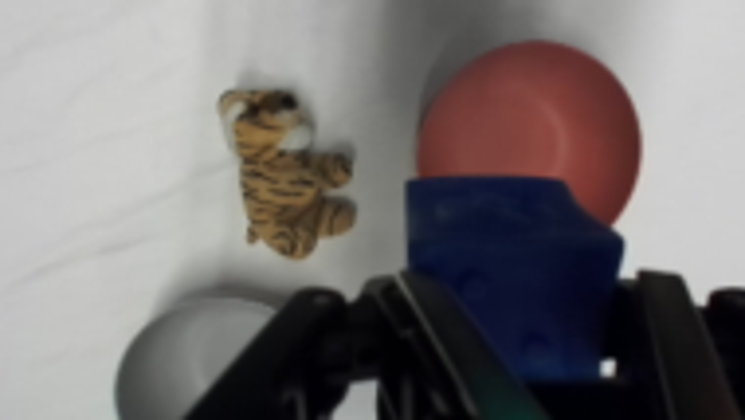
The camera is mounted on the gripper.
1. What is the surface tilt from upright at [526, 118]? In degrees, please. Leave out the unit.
87
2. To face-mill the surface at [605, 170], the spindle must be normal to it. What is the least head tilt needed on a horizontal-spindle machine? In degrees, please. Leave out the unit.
33
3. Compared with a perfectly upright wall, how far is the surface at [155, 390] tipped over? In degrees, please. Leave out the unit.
34
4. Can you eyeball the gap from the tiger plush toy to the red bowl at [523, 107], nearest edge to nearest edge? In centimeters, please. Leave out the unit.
5.7
